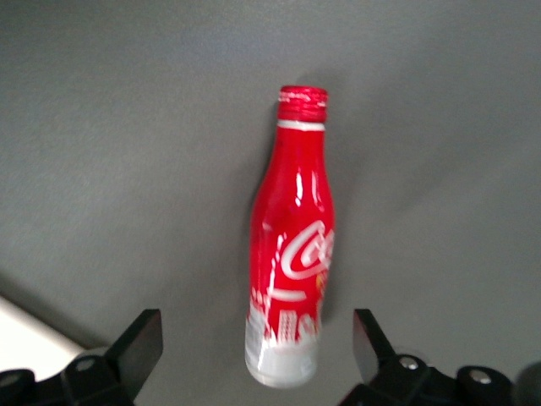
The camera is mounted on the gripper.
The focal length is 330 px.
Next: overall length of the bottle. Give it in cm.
18.5
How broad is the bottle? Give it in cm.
5.0
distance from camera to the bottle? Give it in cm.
17.8
